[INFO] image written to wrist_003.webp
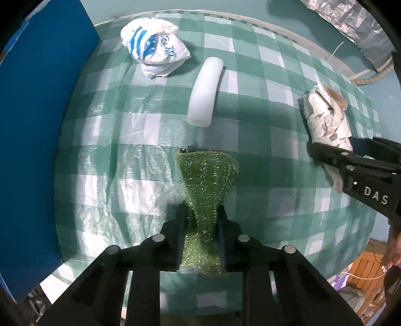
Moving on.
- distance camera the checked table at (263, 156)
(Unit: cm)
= 12.7
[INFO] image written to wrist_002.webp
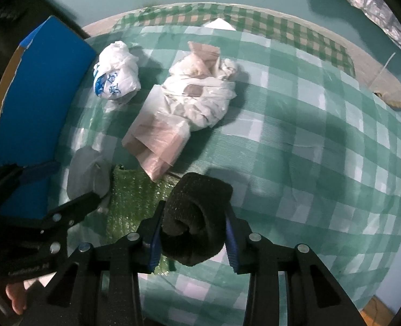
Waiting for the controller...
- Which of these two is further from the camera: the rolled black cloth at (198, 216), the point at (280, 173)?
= point at (280, 173)
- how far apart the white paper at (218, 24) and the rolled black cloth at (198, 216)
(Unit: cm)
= 21.4
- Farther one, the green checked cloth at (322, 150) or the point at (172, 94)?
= green checked cloth at (322, 150)
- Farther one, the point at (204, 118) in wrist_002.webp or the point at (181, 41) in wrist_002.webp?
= point at (181, 41) in wrist_002.webp
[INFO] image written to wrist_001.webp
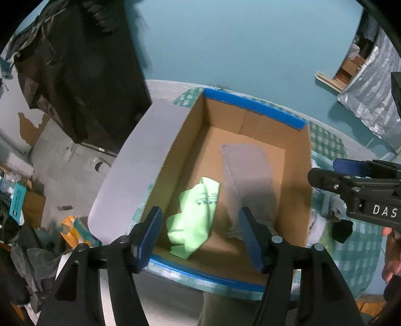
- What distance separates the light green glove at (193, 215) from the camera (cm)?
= 26.4
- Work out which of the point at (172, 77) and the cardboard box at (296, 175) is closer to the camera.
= cardboard box at (296, 175)
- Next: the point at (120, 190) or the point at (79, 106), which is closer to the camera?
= point at (120, 190)
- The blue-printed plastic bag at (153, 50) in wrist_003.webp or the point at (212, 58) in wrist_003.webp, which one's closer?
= blue-printed plastic bag at (153, 50) in wrist_003.webp
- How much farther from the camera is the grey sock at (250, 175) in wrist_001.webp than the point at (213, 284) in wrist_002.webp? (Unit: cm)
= 14.1
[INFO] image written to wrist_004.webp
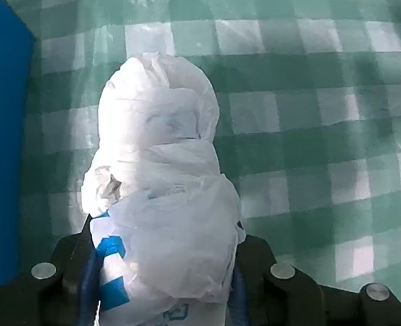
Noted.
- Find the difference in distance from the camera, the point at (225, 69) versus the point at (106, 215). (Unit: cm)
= 14.4
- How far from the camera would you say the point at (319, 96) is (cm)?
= 23.4
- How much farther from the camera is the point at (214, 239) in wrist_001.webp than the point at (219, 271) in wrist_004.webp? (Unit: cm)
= 18.1
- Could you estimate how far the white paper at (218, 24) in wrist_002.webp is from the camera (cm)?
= 15.4
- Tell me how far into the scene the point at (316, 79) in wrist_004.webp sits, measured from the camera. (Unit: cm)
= 23.5
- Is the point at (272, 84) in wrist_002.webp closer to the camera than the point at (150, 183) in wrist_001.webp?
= Yes
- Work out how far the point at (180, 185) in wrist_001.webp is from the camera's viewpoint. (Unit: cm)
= 30.6
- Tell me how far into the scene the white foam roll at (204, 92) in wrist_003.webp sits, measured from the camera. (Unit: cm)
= 11.5
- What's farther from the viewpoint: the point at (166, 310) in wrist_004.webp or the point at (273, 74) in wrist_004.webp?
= point at (273, 74) in wrist_004.webp
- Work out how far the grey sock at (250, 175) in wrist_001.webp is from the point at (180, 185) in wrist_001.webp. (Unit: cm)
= 13.9
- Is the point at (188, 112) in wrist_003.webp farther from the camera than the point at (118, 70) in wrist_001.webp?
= No
